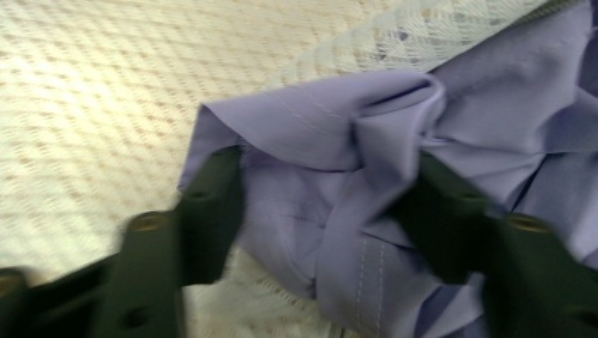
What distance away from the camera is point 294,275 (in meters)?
0.098

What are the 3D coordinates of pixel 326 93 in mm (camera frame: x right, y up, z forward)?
(9, 22, 90)

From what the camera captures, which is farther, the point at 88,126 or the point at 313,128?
the point at 88,126

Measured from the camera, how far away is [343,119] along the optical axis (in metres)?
0.094

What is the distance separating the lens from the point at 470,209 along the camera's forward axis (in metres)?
0.068

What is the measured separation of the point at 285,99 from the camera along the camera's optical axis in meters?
0.092

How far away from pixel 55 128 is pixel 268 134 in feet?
0.312

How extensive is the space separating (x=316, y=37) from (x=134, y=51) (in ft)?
0.280

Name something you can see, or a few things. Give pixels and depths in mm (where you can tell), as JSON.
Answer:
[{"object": "shirt", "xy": [332, 141], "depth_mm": 96}, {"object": "mesh bag", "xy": [106, 85]}]

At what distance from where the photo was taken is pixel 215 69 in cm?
14.0

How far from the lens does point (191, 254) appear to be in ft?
0.238

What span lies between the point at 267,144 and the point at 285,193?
0.020 m

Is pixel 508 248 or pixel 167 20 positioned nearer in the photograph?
pixel 508 248

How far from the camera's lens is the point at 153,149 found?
127 mm

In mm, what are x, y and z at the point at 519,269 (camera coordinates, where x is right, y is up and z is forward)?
(40, -18, 54)

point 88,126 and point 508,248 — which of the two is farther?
point 88,126

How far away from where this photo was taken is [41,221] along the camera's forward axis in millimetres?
114

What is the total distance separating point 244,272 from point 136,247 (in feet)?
0.187
